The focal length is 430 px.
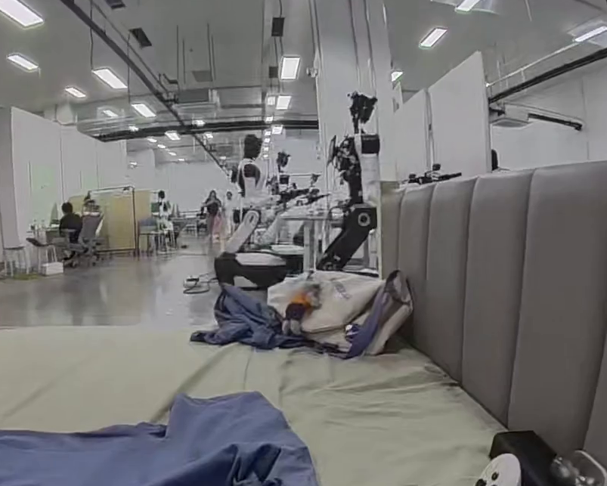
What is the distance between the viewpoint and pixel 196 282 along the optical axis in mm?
4555

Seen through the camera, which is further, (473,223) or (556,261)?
(473,223)

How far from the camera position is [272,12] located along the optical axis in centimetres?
687.8

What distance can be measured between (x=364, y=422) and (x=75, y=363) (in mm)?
601

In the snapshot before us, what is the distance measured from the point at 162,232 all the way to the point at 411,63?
5308 mm

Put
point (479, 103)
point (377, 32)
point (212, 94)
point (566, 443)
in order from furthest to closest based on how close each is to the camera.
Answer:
point (212, 94)
point (377, 32)
point (479, 103)
point (566, 443)

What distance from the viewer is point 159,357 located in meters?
0.83

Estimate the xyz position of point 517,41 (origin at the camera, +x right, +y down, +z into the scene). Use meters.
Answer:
(4.128, -3.866, 7.172)

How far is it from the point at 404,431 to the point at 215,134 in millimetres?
7489

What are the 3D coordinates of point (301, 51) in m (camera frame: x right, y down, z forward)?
(0.095, -3.352, 7.202)

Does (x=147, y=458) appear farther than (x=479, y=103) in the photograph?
No

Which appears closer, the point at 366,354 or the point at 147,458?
the point at 147,458

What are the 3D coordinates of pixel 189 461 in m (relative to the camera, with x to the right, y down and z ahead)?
(-0.120, 0.240, 0.419)

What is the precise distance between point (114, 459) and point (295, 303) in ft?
2.03

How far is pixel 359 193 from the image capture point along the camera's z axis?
2.71 m

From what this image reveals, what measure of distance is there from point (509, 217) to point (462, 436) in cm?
30.1

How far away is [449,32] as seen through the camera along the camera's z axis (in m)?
7.13

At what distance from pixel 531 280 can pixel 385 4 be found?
748.2cm

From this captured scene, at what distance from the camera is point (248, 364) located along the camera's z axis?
0.80 metres

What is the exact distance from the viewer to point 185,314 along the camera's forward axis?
352.3 centimetres

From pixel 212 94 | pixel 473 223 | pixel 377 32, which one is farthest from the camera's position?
pixel 212 94

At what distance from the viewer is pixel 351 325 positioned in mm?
910

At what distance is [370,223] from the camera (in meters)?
2.75
